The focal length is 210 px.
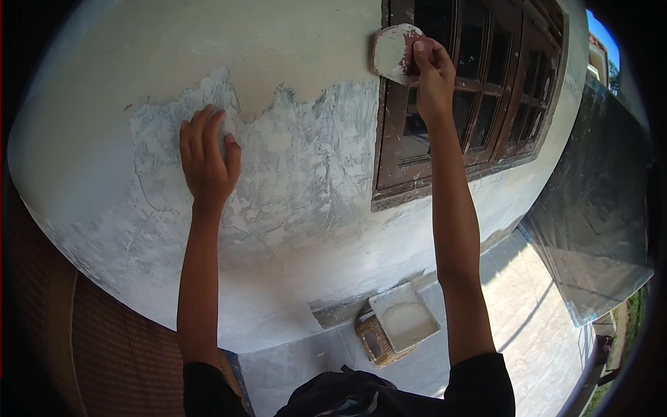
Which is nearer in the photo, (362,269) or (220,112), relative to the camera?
(220,112)

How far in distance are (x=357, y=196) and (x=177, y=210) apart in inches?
14.48

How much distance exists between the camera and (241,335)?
36.38 inches

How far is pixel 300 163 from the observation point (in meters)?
0.353

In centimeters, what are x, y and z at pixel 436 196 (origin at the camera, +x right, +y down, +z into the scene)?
(15.8, -2.6, 29.8)

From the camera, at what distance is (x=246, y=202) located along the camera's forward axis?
36.5 cm

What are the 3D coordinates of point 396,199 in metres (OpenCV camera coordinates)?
(0.167, -0.037, 0.546)

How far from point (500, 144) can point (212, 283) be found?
0.936 meters

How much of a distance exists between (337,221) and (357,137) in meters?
0.208

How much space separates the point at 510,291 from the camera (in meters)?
1.336

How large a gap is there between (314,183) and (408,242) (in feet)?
1.574

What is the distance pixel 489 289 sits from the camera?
1.414m

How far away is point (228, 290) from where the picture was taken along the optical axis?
559 millimetres

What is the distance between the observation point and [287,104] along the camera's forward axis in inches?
10.67

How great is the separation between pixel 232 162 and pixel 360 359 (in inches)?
55.25

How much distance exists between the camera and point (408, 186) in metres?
0.544

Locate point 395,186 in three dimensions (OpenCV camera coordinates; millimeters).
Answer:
(159, -69, 531)

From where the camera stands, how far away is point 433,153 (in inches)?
11.31

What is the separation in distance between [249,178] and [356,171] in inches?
7.88
